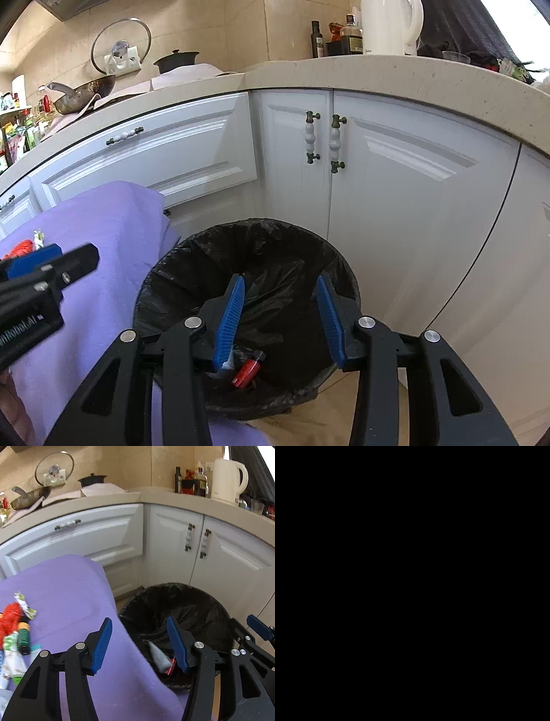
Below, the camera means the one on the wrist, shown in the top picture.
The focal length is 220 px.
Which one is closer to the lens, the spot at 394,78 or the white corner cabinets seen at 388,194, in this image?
The spot at 394,78

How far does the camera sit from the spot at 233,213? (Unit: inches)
34 inches

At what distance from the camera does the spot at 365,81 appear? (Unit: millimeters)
262 millimeters

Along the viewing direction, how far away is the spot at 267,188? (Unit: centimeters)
81 centimeters

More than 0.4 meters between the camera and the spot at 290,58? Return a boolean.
True

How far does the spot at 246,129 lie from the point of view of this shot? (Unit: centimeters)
67 centimeters

